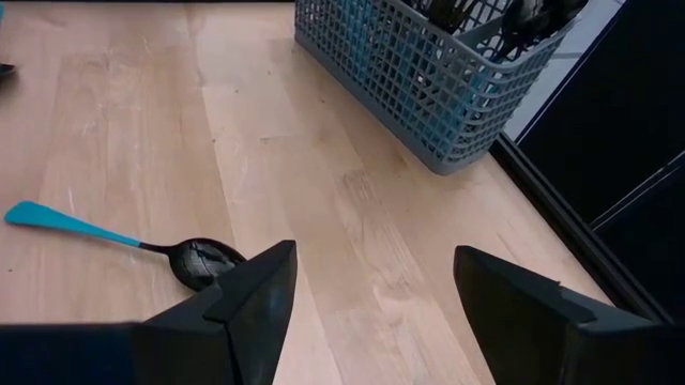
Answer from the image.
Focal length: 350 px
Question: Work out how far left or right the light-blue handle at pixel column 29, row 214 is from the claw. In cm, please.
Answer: Roughly 24.8 centimeters left for the light-blue handle at pixel column 29, row 214.

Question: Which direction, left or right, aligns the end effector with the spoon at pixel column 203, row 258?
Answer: Left, I think.

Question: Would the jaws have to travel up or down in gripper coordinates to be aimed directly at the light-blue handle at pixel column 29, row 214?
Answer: In the gripper's own frame, the vertical direction toward the light-blue handle at pixel column 29, row 214 is down.

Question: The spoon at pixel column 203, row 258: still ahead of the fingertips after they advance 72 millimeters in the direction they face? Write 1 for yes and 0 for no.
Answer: 1

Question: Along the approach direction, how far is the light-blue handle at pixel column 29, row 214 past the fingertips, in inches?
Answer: 5.5 inches in the pointing direction.

